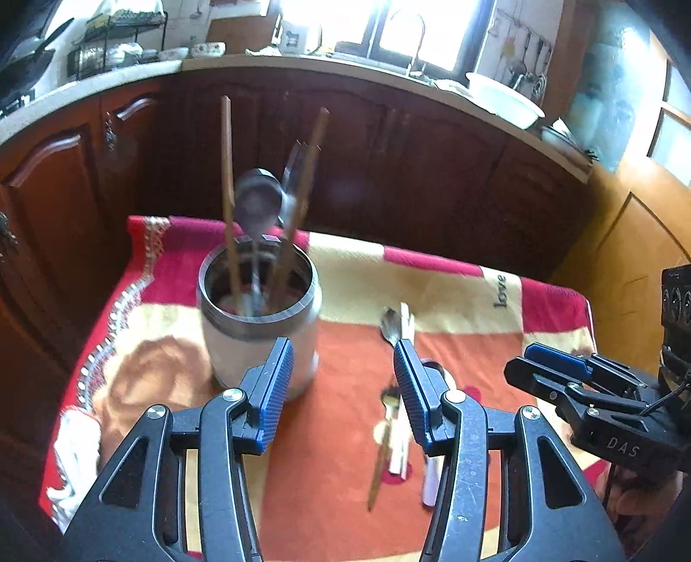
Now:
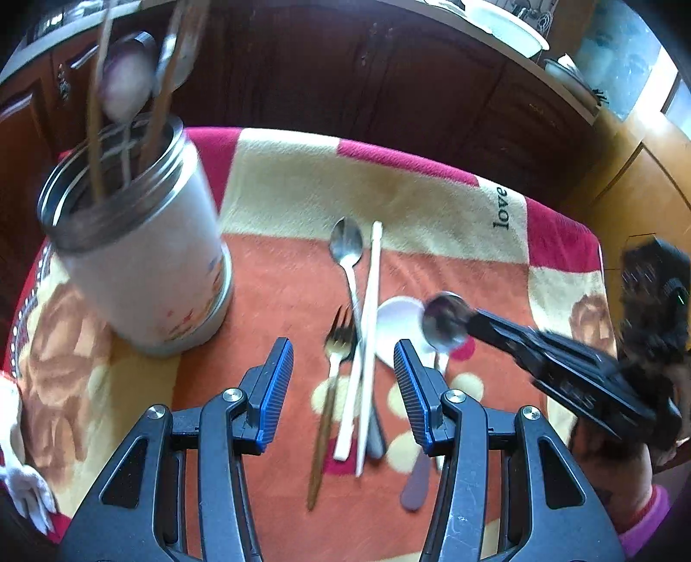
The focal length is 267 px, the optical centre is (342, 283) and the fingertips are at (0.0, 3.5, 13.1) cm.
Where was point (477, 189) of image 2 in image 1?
[482, 280]
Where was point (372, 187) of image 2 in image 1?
[408, 285]
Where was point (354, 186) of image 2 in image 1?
[395, 284]
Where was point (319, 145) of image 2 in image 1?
[369, 253]
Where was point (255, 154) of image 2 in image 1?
[322, 258]
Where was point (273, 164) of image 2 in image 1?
[336, 266]
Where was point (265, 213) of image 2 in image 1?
[333, 304]
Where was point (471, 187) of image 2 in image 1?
[477, 278]
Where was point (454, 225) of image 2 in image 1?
[465, 309]
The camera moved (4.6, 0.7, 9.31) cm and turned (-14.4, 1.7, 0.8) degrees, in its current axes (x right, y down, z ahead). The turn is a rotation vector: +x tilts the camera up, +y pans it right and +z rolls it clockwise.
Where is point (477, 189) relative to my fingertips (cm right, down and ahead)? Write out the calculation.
Same point in image 1: (482, 280)
Lens distortion: too large to triangulate
Estimated depth ≈ 25.7 cm
Right of the camera ≈ 15.1 cm
Down from the camera ≈ -10.4 cm
From the fingertips = (right, down, depth) − fingertips = (15.1, -10.4, 25.7) − (0.0, 3.5, 13.1) = (15.1, -13.9, 12.6) cm
Between the fingers? no
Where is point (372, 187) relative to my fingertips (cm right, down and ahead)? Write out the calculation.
Same point in image 1: (408, 285)
Lens distortion: small
Corrected for the turn = (408, 285) rotated by (14.4, -1.7, -0.8) degrees = (401, 216)
Parallax in x = 401 − 372 = 29 px
Pixels from centre = 401 − 342 = 59 px
Depth = (focal length × move right − pixels from centre × move ahead) ÷ parallax = (267 × 4.6 − 59 × 9.31) ÷ 29 = (1228.2 − 549.29) ÷ 29 = 678.91 ÷ 29 = 23.4 cm
Right of the camera ≈ 2.8 cm
Down from the camera ≈ -8.8 cm
From the fingertips = (right, down, depth) − fingertips = (2.8, -8.8, 23.4) − (0.0, 3.5, 13.1) = (2.8, -12.3, 10.3) cm
Between the fingers? no
